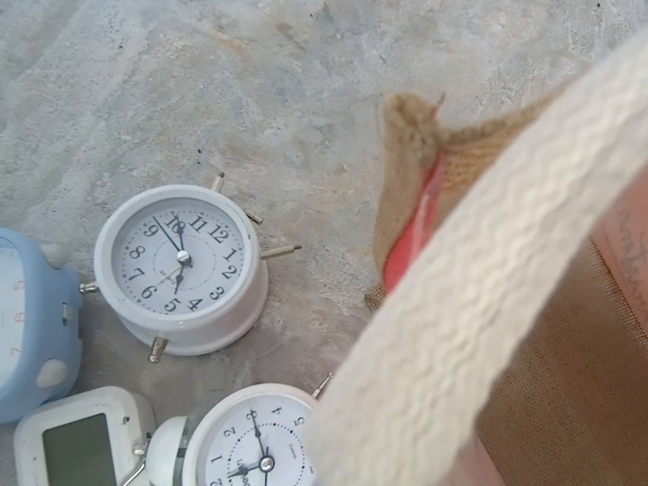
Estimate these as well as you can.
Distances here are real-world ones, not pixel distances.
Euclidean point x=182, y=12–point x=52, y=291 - 22.3 cm.
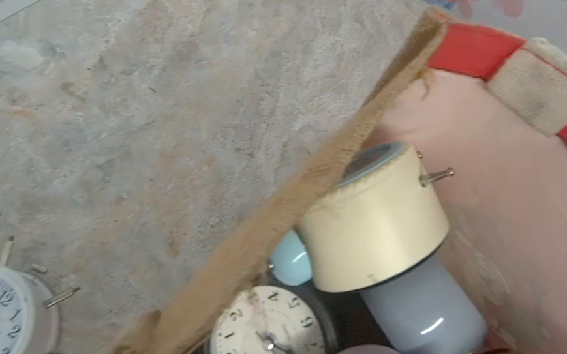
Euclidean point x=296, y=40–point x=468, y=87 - 26.8 cm.
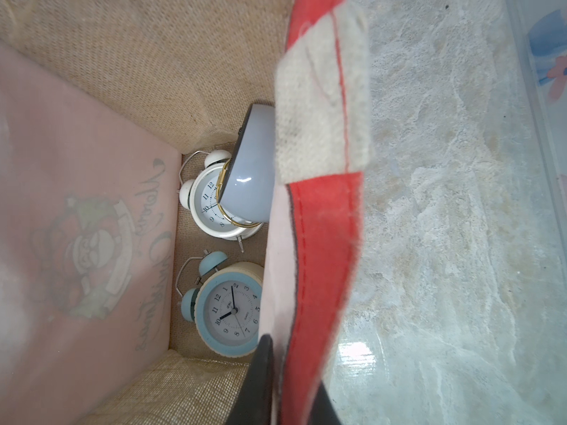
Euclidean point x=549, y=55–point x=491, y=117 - 10.2 cm.
